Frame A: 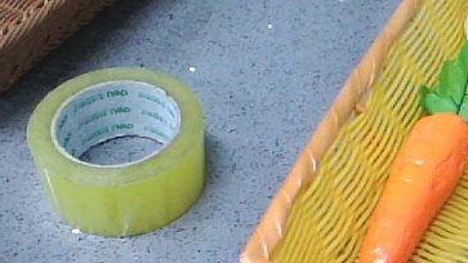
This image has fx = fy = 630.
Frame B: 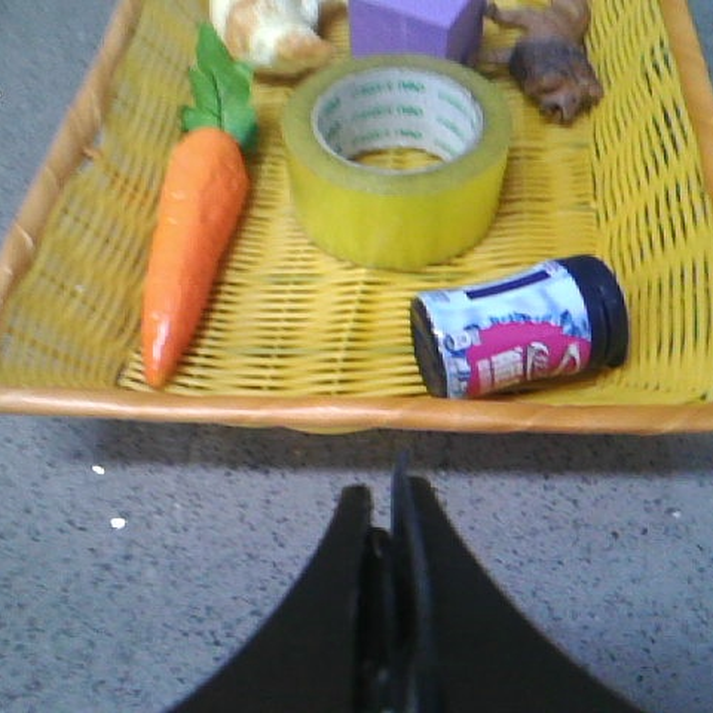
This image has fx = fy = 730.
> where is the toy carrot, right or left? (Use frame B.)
left
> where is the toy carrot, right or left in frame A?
right
